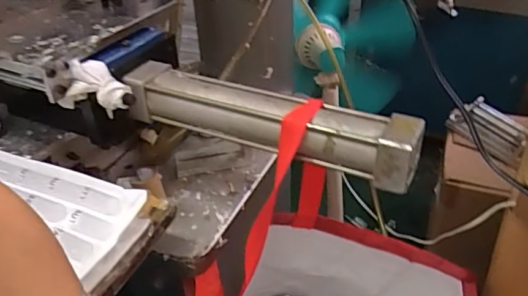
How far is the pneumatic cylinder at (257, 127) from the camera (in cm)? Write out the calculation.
Edges: (122, 79), (422, 144)
Actual size ≈ 29.2 cm
Size in the image = √((422 − 122)² + (144 − 79)²) = 307 px
Focal length ≈ 490 px
Distance = focal length × actual size / size in the image = 490 × 29.2 / 307 = 46.6 cm
